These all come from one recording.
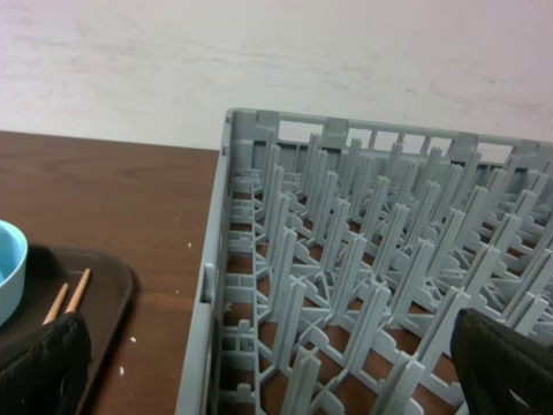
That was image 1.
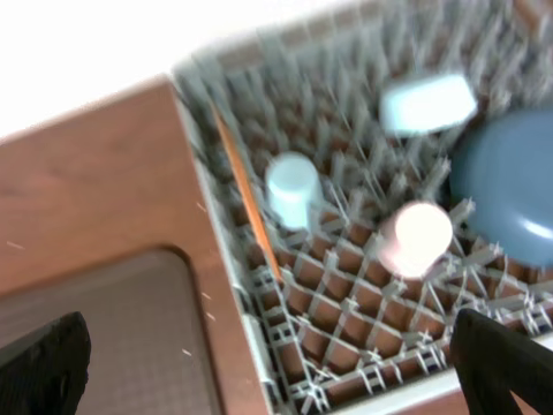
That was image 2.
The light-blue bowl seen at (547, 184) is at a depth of 40.0 cm.
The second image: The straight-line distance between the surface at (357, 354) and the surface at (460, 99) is 31.5 cm.
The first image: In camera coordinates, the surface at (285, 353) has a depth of 26.1 cm.
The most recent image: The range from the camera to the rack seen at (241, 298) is 39.1 cm.
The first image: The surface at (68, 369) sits 8.4 cm from the camera.
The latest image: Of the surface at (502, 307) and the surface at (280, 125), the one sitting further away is the surface at (280, 125).
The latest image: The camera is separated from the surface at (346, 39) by 54.3 cm.
